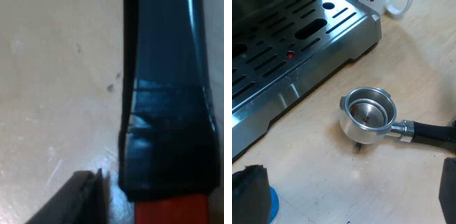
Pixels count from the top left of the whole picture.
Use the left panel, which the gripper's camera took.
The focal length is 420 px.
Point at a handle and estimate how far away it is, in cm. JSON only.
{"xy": [164, 65], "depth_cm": 10.2}
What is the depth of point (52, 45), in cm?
13.2
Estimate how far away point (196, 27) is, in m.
0.104
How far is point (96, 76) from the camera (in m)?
0.131
